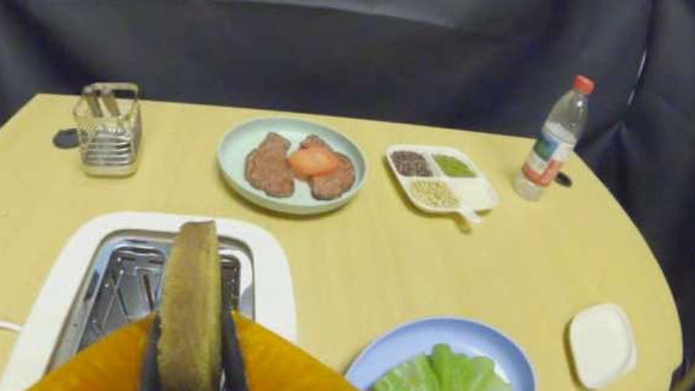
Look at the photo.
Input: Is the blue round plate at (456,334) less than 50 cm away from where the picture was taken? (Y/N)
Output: Y
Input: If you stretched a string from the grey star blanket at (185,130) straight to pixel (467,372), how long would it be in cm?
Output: no grey star blanket in view
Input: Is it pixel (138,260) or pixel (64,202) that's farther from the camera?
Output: pixel (64,202)
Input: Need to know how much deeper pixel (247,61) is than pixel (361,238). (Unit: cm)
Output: 21.3 cm
